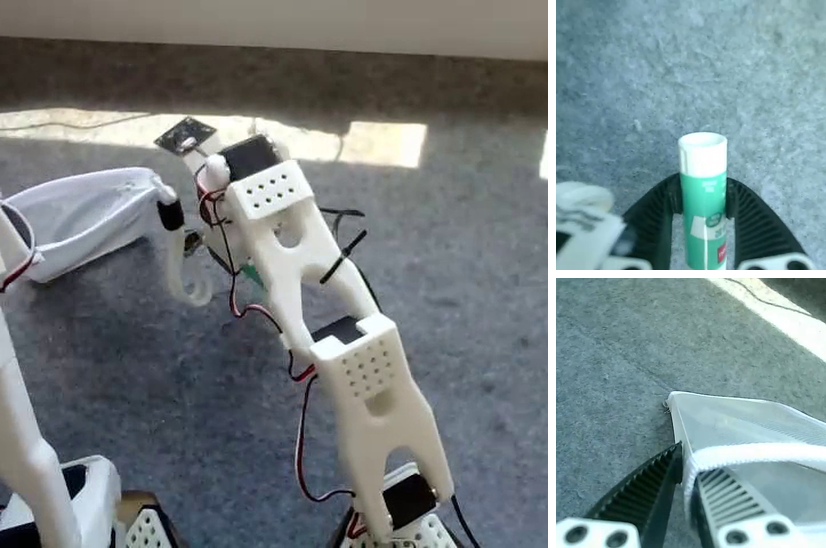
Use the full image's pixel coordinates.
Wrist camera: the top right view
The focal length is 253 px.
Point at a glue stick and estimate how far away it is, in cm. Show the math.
Pixel: (703, 163)
Edge pixels: (683, 201), (725, 201)
Size in pixels = 725 - 683 = 42 px
True size ~ 1.9 cm
Depth = focal length * true size / size in pixels = 253 * 1.9 / 42 = 11.4 cm
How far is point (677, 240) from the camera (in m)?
0.19
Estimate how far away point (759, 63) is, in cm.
14.4
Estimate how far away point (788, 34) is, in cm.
13.8
